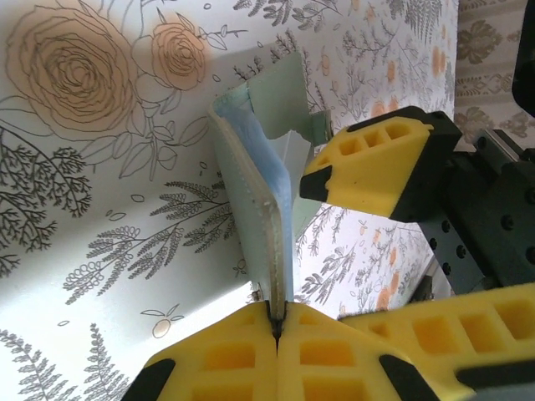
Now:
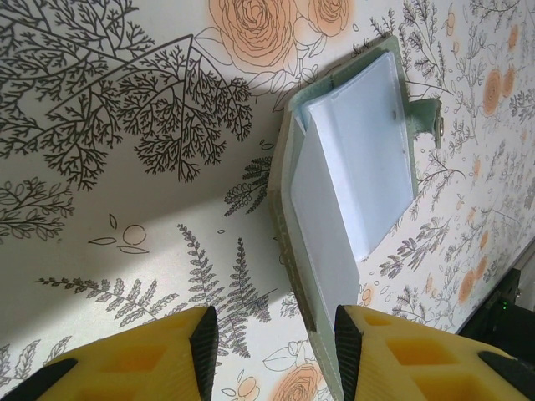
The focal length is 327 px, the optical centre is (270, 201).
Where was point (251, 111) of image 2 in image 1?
[88, 182]
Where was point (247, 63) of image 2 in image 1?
[75, 131]
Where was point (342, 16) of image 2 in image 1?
[197, 68]
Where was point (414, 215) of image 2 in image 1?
[314, 250]
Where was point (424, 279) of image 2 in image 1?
[336, 309]
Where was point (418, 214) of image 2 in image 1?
[319, 248]
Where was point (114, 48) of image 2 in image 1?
out of view
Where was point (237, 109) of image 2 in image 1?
[68, 183]
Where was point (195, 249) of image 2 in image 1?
[24, 353]
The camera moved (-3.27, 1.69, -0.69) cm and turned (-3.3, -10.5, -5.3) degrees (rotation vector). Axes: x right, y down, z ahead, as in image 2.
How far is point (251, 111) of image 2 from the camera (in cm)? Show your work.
Same point in image 1: (88, 182)
Lens distortion: small
Without the rotation = (88, 182) rotated by (3.3, 10.5, 5.3) degrees = (162, 152)
Disparity in x = 162 − 251 = -89 px
Pixels from centre = 162 − 270 = -108 px
Depth = (focal length × move right − pixels from centre × move ahead) ÷ disparity = (327 × (-3.27) − (-108) × (-0.69)) ÷ (-89) = (-1069.29 − 74.52) ÷ (-89) = -1143.81 ÷ (-89) = 12.9 cm
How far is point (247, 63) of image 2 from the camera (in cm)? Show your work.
Same point in image 1: (75, 131)
Lens distortion: small
Without the rotation = (75, 131) rotated by (3.3, 10.5, 5.3) degrees = (154, 104)
Disparity in x = 154 − 247 = -93 px
Pixels from centre = 154 − 270 = -116 px
Depth = (focal length × move right − pixels from centre × move ahead) ÷ disparity = (327 × (-3.27) − (-116) × (-0.69)) ÷ (-93) = (-1069.29 − 80.04) ÷ (-93) = -1149.33 ÷ (-93) = 12.4 cm
